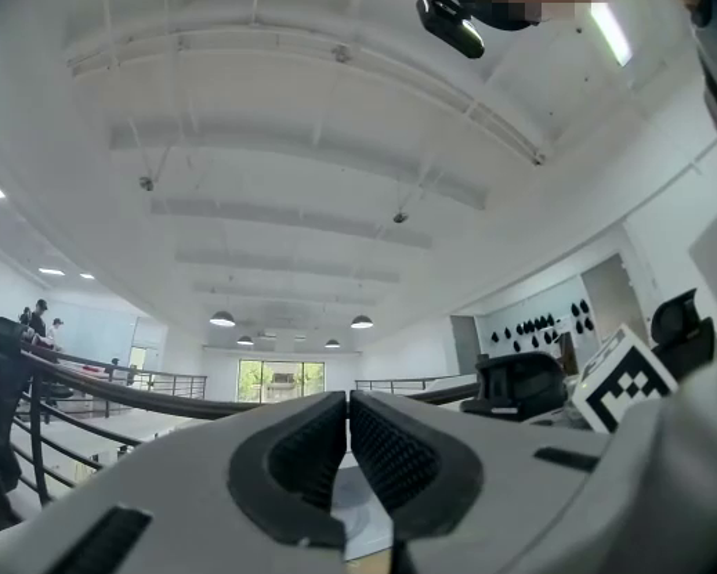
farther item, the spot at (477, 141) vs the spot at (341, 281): the spot at (341, 281)
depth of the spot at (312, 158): 2.24m
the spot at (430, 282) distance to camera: 4.62m
